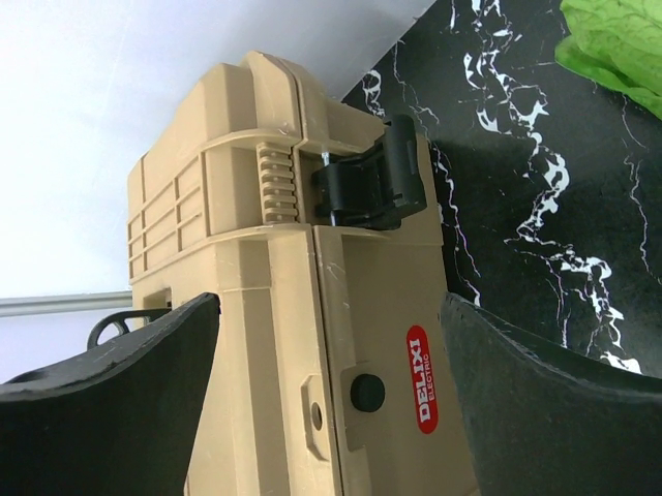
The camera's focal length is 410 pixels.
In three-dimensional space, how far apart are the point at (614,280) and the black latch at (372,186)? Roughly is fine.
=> Close to 17 centimeters.
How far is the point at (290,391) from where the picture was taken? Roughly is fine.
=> Close to 22 centimeters.
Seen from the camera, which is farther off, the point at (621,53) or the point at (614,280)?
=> The farther one is the point at (614,280).
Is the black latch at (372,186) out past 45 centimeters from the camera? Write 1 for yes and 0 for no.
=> 0
